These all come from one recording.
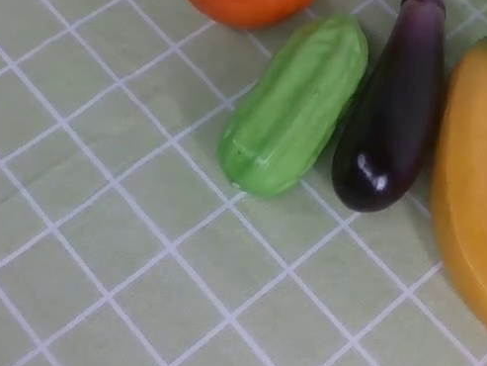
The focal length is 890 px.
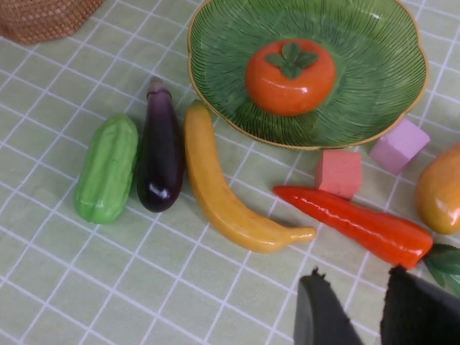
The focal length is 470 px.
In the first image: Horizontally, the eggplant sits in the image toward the right.
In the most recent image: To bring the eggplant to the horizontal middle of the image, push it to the right.
